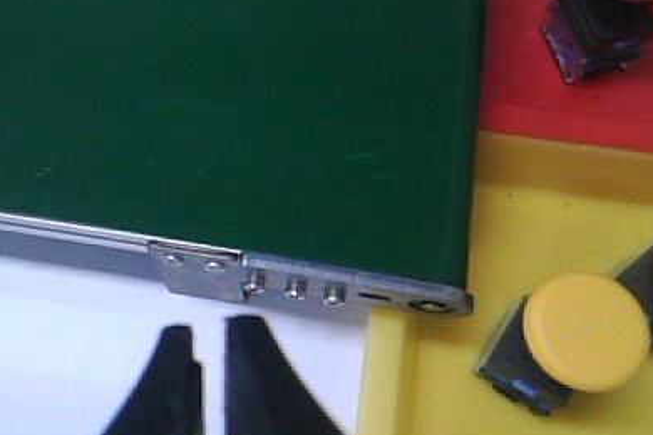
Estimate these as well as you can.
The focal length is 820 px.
Operator: How far ahead of the fingertips, along the approach axis, is the yellow button located at (585, 322)?
Robot: 135 millimeters
Operator: Would you say the yellow button located at (585, 322) is left or right of the gripper?
Robot: right
